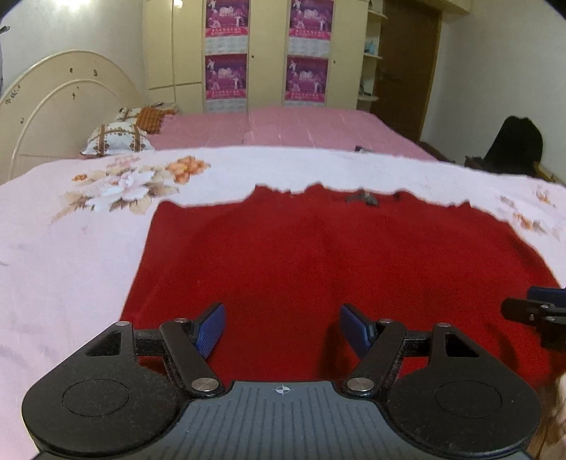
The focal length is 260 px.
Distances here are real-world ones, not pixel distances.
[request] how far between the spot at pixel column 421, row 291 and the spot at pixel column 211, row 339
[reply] roughly 6.1 in
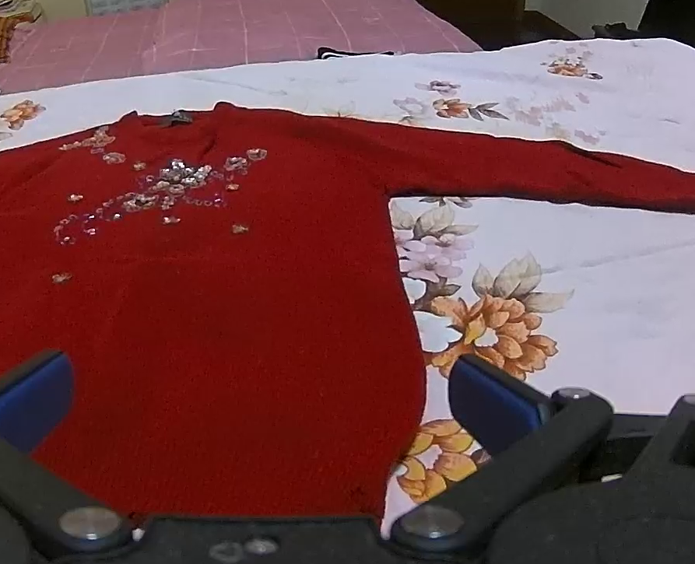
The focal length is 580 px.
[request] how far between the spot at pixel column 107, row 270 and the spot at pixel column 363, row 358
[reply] roughly 8.9 in
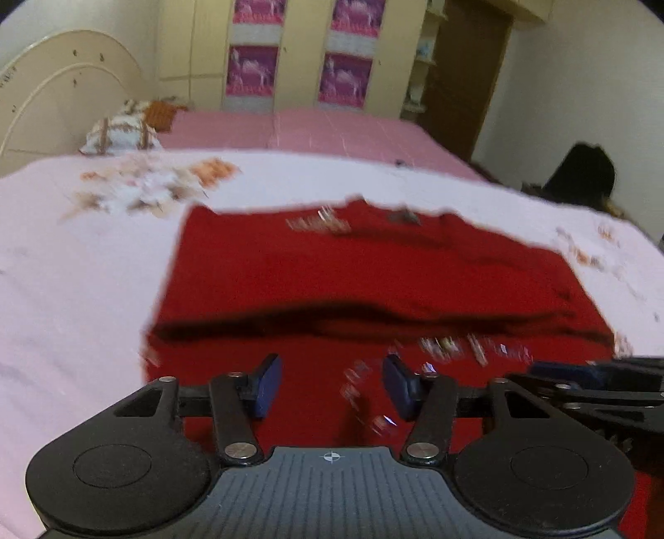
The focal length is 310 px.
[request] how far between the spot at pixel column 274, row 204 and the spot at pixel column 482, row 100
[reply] roughly 137.4 in
